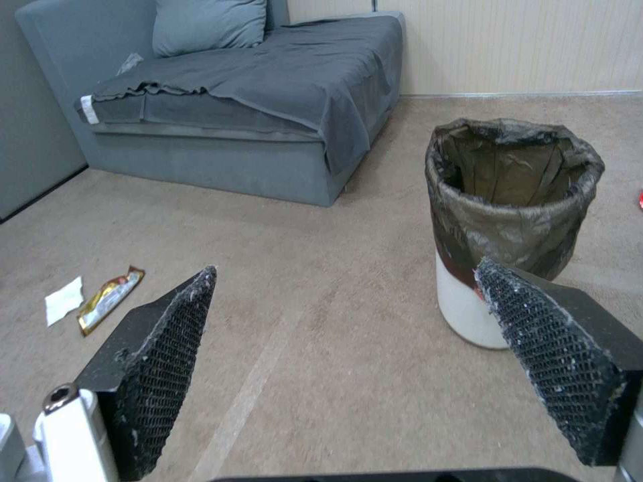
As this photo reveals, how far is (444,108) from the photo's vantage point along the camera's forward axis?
136.5 cm

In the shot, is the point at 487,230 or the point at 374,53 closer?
the point at 487,230

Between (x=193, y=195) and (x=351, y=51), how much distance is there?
66.3 centimetres

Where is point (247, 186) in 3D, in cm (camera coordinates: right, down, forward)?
(-25.7, -15.6, 114.7)

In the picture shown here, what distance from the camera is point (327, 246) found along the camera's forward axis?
0.91 metres

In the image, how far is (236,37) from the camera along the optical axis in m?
1.35

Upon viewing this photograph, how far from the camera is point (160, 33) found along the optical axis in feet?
4.96

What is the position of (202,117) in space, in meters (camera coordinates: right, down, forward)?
(-0.376, -0.307, 1.037)

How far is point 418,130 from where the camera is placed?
1.26 m

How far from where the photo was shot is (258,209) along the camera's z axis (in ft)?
3.49

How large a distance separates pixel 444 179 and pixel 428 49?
1.00m

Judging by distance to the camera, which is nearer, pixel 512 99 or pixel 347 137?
pixel 347 137

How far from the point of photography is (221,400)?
62.8cm

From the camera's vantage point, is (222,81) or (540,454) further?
(222,81)

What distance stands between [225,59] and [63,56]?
72.0 centimetres

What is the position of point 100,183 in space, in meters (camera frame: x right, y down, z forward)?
(-0.934, -0.201, 1.377)

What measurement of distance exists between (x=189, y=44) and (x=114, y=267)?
0.85 m

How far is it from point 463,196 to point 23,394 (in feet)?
2.95

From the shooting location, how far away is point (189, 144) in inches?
46.04

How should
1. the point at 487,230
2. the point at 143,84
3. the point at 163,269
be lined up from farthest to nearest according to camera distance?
1. the point at 143,84
2. the point at 163,269
3. the point at 487,230

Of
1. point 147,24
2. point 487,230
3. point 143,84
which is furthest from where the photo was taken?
point 147,24

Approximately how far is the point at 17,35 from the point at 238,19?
0.85 metres

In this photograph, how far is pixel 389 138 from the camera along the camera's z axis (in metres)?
1.26
